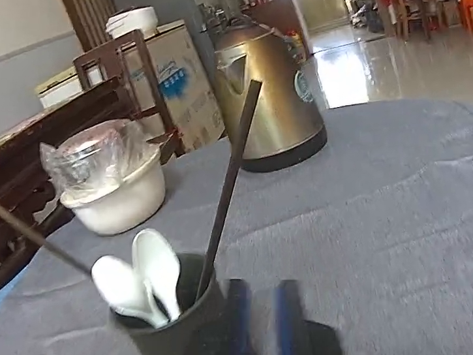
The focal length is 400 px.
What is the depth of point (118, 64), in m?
1.63
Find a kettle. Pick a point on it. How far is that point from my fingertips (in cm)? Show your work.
Where the fingertips would meet: pixel (260, 294), depth ≈ 12.9 cm
Kettle: pixel (288, 132), depth ≈ 57.5 cm
Ahead = object depth − fingertip depth = 57.5 − 12.9 = 44.6 cm
Right of the fingertips ≈ 4.4 cm
Down from the fingertips ≈ -11.0 cm
Distance = √(ahead² + right² + down²) = √(44.6² + 4.4² + (-11.0)²) = 46.1 cm
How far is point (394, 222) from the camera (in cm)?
38.8
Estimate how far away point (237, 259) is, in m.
0.43
